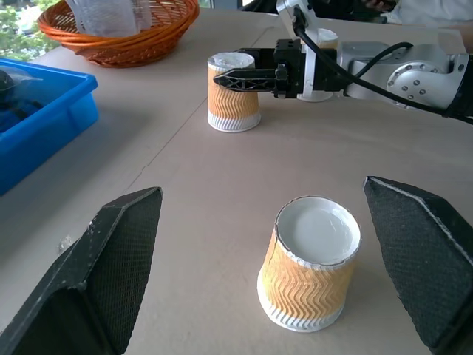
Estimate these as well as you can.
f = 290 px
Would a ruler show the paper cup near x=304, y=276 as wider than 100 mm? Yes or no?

no

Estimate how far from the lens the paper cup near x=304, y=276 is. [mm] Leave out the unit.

181

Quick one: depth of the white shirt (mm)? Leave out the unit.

918

